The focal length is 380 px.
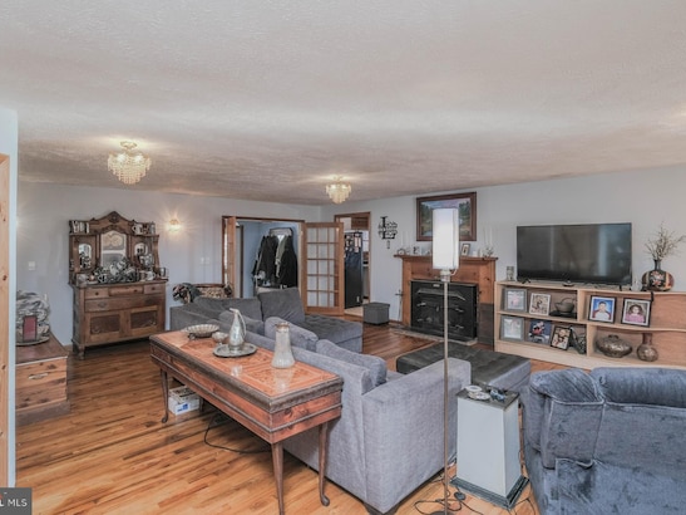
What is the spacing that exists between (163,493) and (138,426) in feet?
3.28

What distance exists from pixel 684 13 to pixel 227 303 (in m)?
4.15

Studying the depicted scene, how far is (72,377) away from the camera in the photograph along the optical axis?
164 inches

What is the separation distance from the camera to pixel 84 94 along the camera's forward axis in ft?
7.09

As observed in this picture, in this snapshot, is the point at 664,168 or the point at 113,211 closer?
the point at 664,168

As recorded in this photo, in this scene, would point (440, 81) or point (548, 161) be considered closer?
point (440, 81)

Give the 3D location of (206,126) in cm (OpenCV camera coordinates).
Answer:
(-97, -93, 270)

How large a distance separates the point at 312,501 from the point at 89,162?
3773 mm

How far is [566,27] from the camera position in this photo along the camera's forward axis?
146cm

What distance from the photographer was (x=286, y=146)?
3210mm

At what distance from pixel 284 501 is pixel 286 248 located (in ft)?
20.4

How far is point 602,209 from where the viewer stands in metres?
4.62

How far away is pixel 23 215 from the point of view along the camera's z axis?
499 centimetres

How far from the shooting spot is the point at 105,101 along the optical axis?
7.37 feet

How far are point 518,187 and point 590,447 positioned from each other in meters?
4.31

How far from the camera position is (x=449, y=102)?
2222 millimetres

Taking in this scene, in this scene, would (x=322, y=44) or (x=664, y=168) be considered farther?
(x=664, y=168)

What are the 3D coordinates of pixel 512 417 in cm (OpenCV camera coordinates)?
(96, 90, 212)

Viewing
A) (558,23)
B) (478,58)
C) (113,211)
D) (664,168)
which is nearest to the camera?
(558,23)

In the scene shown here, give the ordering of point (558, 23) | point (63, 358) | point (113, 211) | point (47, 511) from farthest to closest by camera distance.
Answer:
point (113, 211) → point (63, 358) → point (47, 511) → point (558, 23)

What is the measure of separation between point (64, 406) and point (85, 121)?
94.5 inches

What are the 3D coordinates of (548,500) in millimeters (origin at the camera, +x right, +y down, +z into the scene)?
(949, 1118, 1728)

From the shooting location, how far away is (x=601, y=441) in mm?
1648
